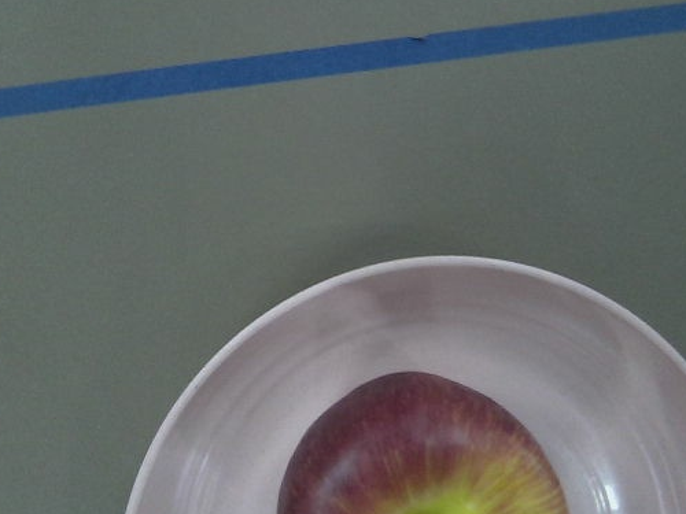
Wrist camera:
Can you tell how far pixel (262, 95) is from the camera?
Estimated at 8.6 in.
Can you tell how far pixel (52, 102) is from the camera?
Estimated at 8.5 in.
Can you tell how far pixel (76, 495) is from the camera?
Estimated at 8.3 in.
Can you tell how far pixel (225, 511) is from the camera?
Estimated at 8.2 in.
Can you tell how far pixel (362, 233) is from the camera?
Estimated at 8.6 in.
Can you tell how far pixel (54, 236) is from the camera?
Estimated at 8.5 in.
